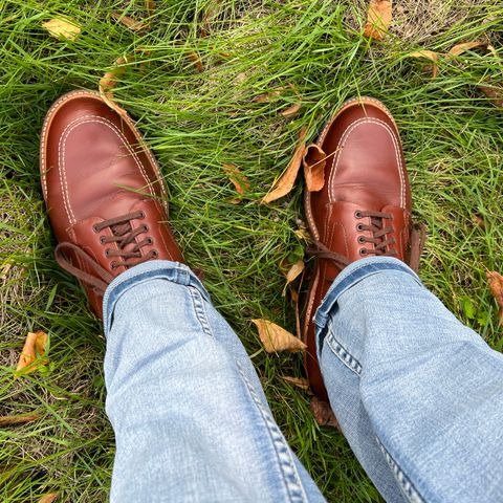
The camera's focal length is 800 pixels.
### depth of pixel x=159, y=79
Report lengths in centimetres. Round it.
76 centimetres

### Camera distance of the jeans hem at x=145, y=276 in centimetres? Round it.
70 centimetres

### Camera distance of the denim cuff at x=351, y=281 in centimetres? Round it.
71 centimetres

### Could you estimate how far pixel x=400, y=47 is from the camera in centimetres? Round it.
77 centimetres

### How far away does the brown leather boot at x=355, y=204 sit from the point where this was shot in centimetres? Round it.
79 centimetres

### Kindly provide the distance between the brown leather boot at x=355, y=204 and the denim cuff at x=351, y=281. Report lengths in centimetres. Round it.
11 centimetres

